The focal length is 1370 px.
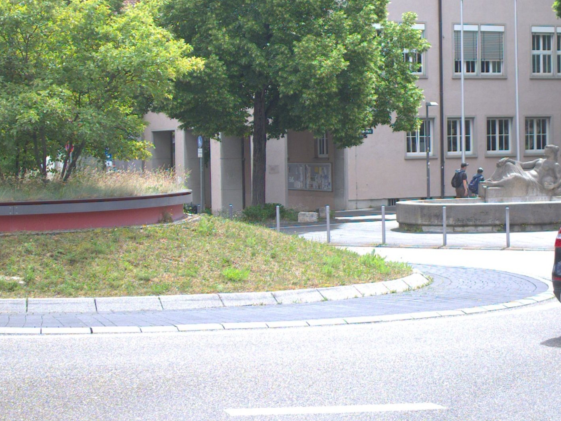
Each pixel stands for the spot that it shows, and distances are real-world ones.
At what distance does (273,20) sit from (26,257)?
26.8 m

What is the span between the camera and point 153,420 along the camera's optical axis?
875cm

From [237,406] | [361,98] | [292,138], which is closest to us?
[237,406]

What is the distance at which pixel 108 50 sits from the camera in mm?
19164

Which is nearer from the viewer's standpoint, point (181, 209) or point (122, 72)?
point (122, 72)

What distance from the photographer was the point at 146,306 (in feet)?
52.4

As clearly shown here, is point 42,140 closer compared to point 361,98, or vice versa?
point 42,140

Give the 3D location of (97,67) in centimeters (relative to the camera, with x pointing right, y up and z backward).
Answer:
(-257, 200, -1925)

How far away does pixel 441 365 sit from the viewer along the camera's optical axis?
1157cm

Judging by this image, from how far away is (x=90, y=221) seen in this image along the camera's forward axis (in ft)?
60.5

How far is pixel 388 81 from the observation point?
4712 cm

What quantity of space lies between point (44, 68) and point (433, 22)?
3769 cm

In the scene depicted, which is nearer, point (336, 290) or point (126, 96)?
point (336, 290)

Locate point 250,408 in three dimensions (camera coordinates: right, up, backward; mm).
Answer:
(-203, -1324, -9207)

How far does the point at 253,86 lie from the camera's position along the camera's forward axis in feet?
143

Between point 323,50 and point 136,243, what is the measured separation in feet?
77.3

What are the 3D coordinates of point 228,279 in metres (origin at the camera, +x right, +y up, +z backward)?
(-0.67, -0.87, -17.47)

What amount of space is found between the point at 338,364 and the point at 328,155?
45560 mm

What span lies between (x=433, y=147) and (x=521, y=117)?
4311 millimetres

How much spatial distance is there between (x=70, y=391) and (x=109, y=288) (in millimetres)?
6653

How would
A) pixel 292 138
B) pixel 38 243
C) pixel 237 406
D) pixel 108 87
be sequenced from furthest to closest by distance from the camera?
1. pixel 292 138
2. pixel 108 87
3. pixel 38 243
4. pixel 237 406

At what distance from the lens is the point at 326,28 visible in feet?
139

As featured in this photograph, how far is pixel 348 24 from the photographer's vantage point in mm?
42181
